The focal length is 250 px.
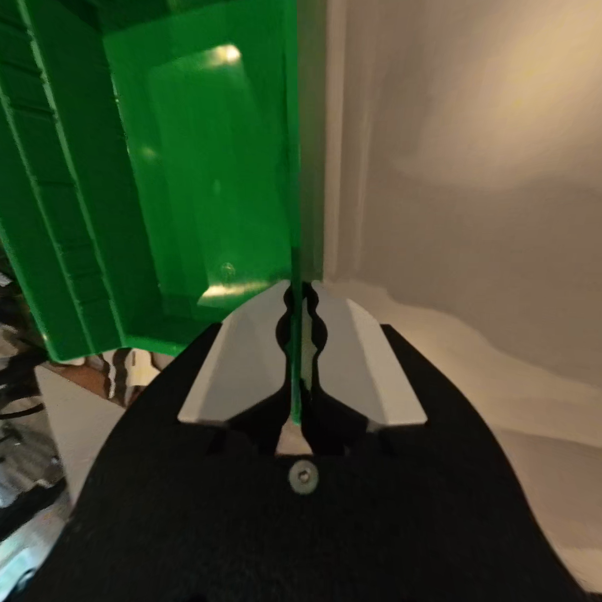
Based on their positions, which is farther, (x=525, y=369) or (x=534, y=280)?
(x=525, y=369)

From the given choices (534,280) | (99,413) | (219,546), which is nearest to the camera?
(219,546)

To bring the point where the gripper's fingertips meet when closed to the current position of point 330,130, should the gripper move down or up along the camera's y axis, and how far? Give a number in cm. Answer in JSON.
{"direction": "up", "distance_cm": 11.1}

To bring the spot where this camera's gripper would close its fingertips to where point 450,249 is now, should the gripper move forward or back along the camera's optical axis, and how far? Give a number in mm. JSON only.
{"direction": "forward", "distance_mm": 35}

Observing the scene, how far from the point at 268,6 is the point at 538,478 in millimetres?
412

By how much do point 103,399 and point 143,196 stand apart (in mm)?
280

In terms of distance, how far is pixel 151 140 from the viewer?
0.730 ft

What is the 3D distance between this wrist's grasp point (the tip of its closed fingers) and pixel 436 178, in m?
0.118

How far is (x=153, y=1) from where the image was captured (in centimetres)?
18.3

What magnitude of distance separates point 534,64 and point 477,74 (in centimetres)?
2.7

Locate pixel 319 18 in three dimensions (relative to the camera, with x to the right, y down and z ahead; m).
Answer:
(0.010, -0.144, 0.128)

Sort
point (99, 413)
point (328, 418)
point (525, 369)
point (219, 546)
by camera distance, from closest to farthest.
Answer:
point (219, 546) → point (328, 418) → point (525, 369) → point (99, 413)

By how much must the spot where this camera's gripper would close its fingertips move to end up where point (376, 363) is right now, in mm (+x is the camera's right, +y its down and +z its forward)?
(24, 29, -64)

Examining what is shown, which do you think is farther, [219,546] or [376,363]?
[376,363]

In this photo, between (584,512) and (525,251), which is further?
(584,512)

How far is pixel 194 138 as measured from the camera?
0.687 ft

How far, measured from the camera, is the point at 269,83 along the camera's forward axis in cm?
17.9

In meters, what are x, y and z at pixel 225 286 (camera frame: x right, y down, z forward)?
(-0.074, -0.014, 0.248)

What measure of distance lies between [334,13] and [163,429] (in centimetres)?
23.4

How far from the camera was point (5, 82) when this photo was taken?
160 millimetres

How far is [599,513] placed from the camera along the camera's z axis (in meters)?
0.208

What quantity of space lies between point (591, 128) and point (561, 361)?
0.480 feet

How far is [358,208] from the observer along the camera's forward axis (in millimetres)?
190

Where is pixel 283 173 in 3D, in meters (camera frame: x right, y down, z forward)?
(-0.014, -0.099, 0.196)

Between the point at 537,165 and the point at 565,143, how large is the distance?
1.5 cm

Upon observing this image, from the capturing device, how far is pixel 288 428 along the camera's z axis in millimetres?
292

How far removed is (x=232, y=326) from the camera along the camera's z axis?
94mm
